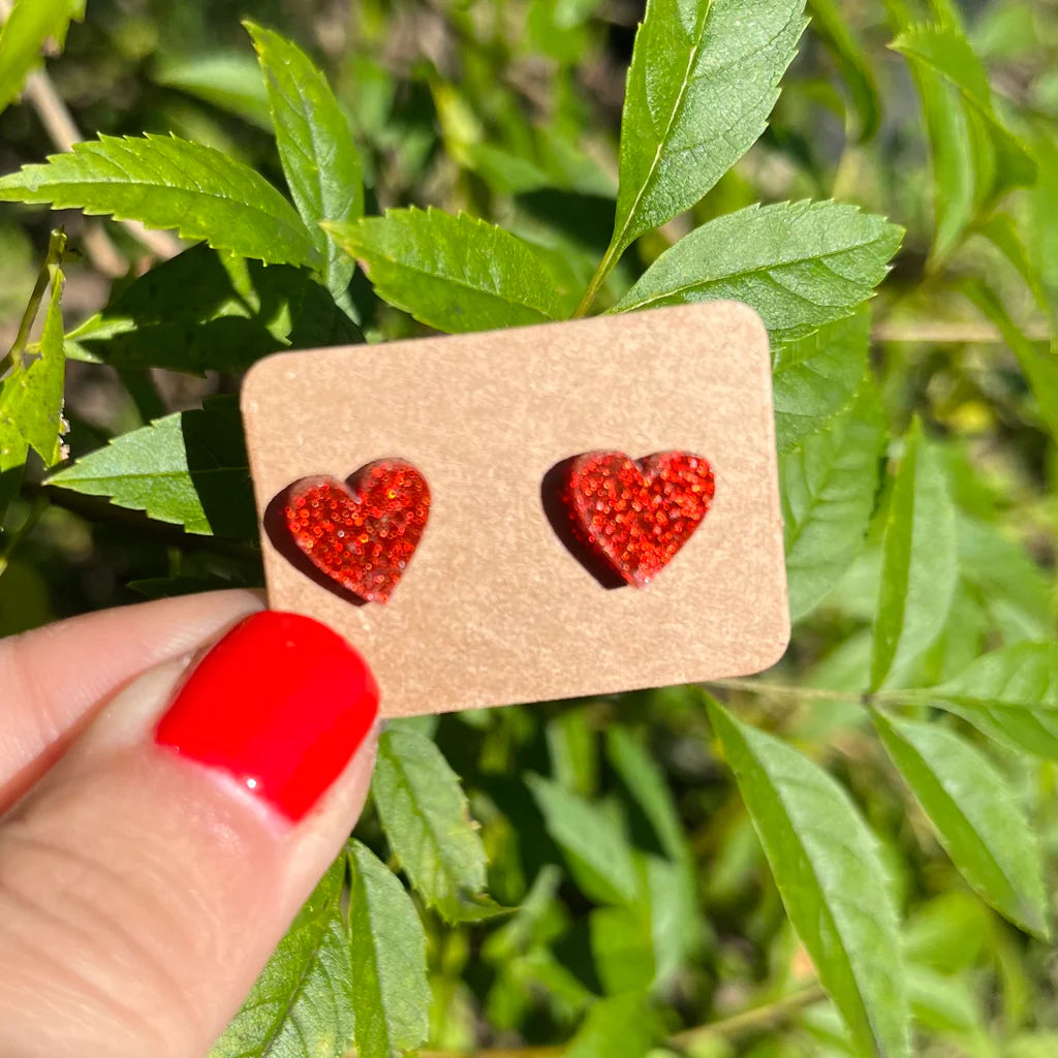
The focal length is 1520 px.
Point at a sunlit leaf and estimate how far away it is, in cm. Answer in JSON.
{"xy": [777, 263], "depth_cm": 12.5}
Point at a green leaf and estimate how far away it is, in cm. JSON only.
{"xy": [211, 315], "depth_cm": 13.9}
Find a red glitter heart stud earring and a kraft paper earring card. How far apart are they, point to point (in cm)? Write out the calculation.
Red glitter heart stud earring: at (635, 507), depth ≈ 12.7 cm
Kraft paper earring card: at (530, 505), depth ≈ 13.0 cm
Difference across the image ≈ 0.9 cm
Depth difference = 13.0 - 12.7 = 0.3 cm
Distance = √(difference across the image² + depth difference²) = √(0.9² + 0.3²) = 0.9 cm
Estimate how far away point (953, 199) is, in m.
0.164
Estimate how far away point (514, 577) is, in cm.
13.1
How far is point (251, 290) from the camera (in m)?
0.142
